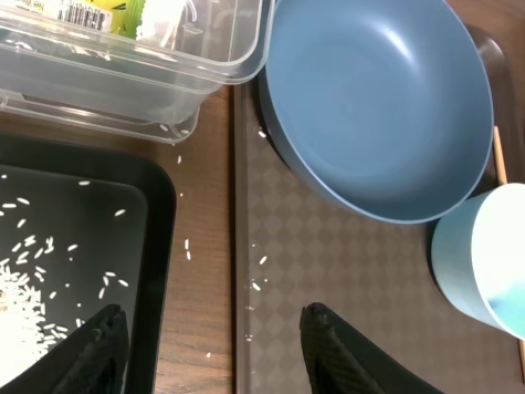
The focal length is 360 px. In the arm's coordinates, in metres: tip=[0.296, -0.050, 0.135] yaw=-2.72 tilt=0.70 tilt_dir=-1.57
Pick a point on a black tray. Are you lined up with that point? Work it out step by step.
Black tray: pixel (124, 242)
Spot straight below the gripper: (135, 285)
Gap right in the picture ≈ -0.008 m
Gap up in the picture ≈ 0.027 m
Picture right, in the arm's axes = (cos(yaw), sin(yaw)) = (cos(-2.72), sin(-2.72)) = (-0.912, -0.409)
Picture up, in the arm's axes = (-sin(yaw), cos(yaw)) = (0.409, -0.912)
Move = gap right × picture right + gap up × picture up = -0.008 × (-0.912, -0.409) + 0.027 × (0.409, -0.912) = (0.018, -0.021) m
Target = tip + move = (0.296, -0.050) + (0.018, -0.021) = (0.314, -0.071) m
Distance to move = √(0.018² + (-0.021)²) = 0.028 m
Lined up (within 0.02 m)? 0.028 ≥ 0.02, so no
